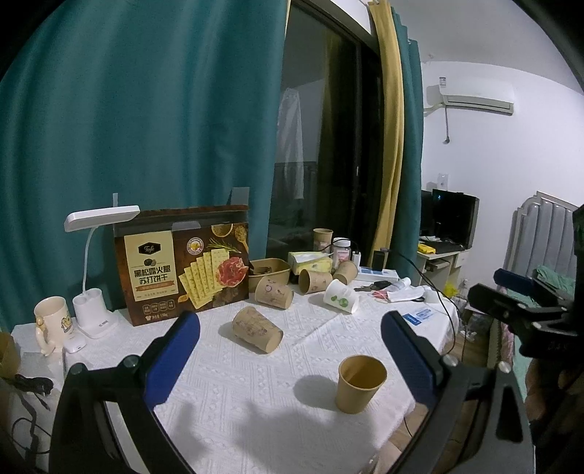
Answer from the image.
Locate the cracker box with one point. (Use 'NOT_FOUND' if it's out of view.) Answer: column 184, row 268
Where in the image do you see a printed brown cup, and how far from the camera (in inches)? (Use 'NOT_FOUND' if it's out of view.) Answer: column 257, row 334, 16 inches
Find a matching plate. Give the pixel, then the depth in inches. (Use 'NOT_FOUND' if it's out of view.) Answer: NOT_FOUND
